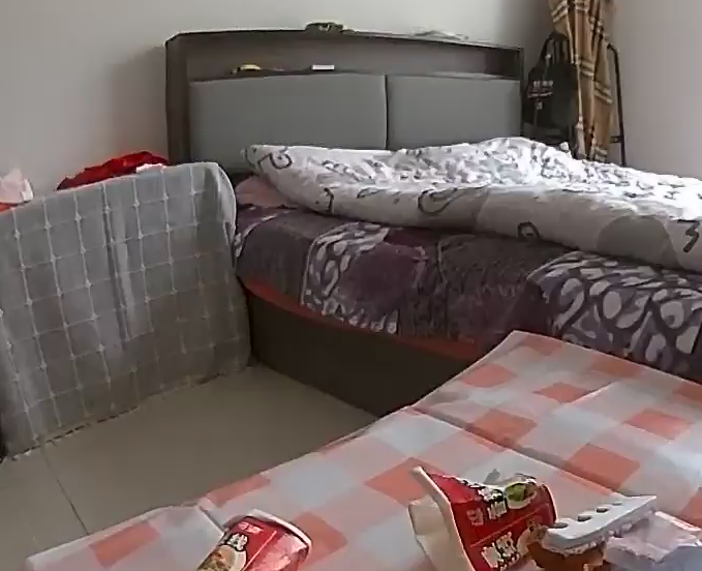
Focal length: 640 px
I want to know how far pixel 296,448 is from the camera. Give it in feet.
=> 3.8 feet
Which is nearest the camera out of pixel 214,528 and pixel 319,423?
=> pixel 214,528
Need depth of pixel 593,82 from the camera. Give it in feet.
=> 8.5 feet
What distance separates pixel 23,79 from the camera? Give it in feet.
=> 5.2 feet
how far past pixel 674,332 is pixel 209,371, depth-wise
Give it in feet.
=> 2.8 feet
Judging from the image, how far is pixel 209,371 from pixel 319,423? Give it in feet.
=> 1.3 feet
How far apart, point to point, are pixel 214,528 and pixel 674,332? Give it in feet.
=> 1.7 feet
